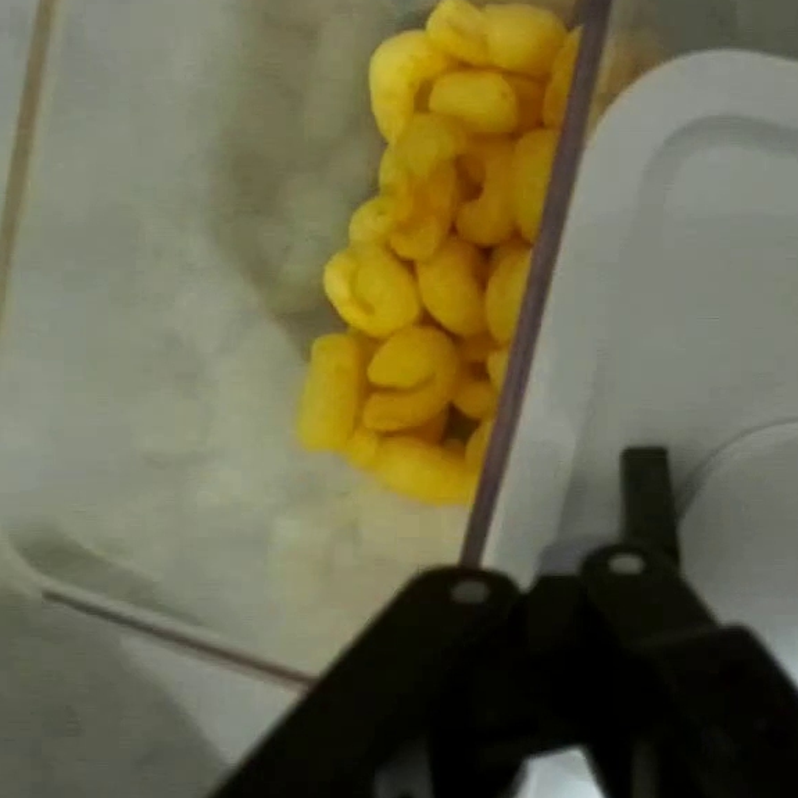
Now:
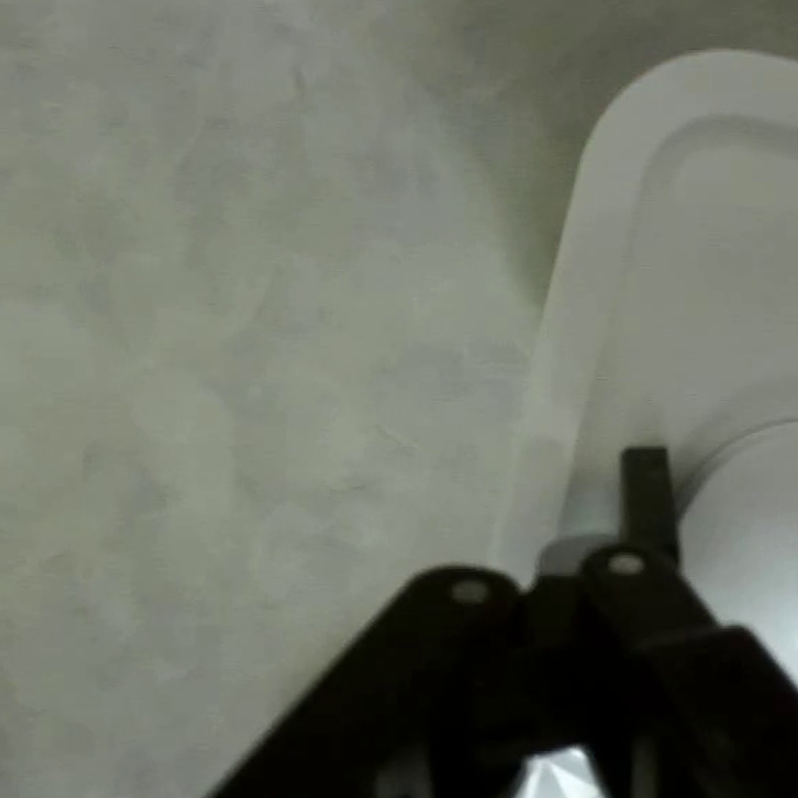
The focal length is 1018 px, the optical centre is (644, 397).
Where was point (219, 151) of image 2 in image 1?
out of view
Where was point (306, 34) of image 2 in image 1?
out of view
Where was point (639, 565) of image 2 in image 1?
on the gripper
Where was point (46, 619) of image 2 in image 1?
out of view
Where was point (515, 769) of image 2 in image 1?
on the gripper
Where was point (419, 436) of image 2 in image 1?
[14, 321]
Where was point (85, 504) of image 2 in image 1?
out of view
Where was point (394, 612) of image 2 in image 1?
on the gripper
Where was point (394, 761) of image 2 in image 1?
on the gripper
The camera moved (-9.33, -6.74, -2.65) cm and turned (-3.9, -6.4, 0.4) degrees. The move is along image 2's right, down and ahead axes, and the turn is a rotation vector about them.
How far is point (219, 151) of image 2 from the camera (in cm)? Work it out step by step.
Same point in image 1: out of view, so can't triangulate
Depth by eye: about 42.1 cm
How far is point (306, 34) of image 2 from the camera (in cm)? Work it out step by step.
Same point in image 1: out of view, so can't triangulate
Depth by eye: about 40.2 cm
